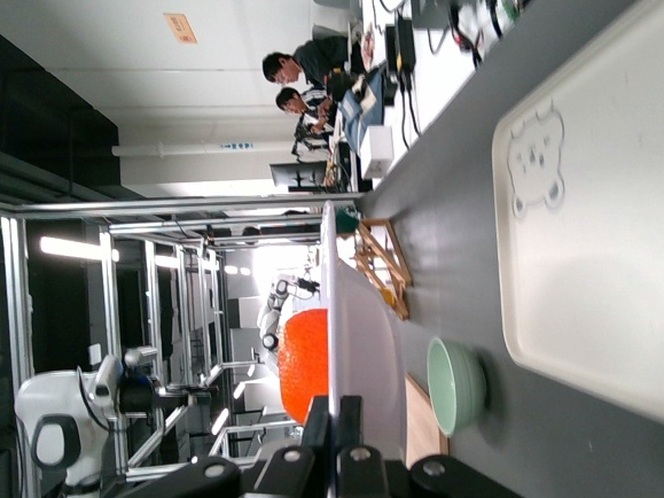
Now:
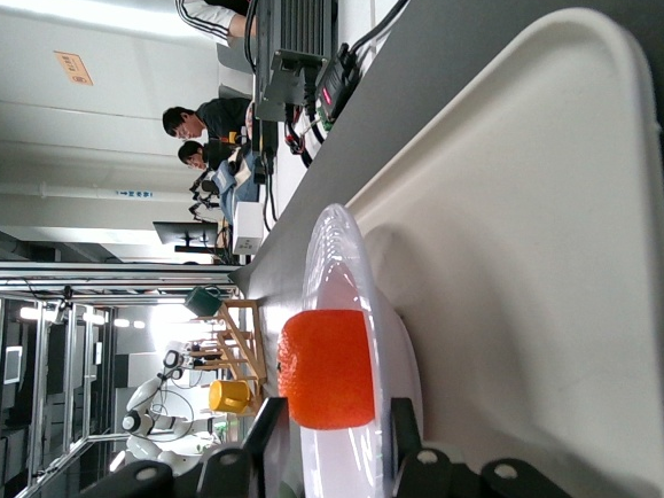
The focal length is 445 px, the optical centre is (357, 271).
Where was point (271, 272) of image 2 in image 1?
[415, 183]
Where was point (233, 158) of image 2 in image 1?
[358, 87]
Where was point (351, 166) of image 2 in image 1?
[552, 40]
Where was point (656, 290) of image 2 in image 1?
out of view
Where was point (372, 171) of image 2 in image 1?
[585, 34]
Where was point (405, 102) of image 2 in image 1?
out of view
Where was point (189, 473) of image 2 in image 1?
on the gripper
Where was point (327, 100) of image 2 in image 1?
out of view
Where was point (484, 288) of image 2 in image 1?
out of view
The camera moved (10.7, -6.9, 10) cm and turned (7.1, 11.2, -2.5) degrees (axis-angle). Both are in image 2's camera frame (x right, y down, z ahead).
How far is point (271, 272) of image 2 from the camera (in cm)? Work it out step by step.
Same point in image 1: (415, 183)
Lens distortion: small
With the camera's turn undone = (415, 183) rotated by (-7.1, -11.2, 2.5) degrees = (330, 240)
Parallax in x = 330 - 271 = 59 px
Pixels from centre = 330 - 357 = -27 px
Depth = (focal length * move right - pixels from centre * move ahead) / parallax = (445 * 10.7 - (-27) * 10) / 59 = (4761.5 - (-270)) / 59 = 5031.5 / 59 = 85.3 cm
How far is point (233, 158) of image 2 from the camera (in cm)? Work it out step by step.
Same point in image 1: (358, 87)
Lens distortion: small
With the camera's turn undone = (358, 87) rotated by (-7.1, -11.2, 2.5) degrees = (278, 145)
Parallax in x = 278 - 233 = 45 px
Pixels from centre = 278 - 357 = -79 px
Depth = (focal length * move right - pixels from centre * move ahead) / parallax = (445 * 10.7 - (-79) * 10) / 45 = (4761.5 - (-790)) / 45 = 5551.5 / 45 = 123.4 cm
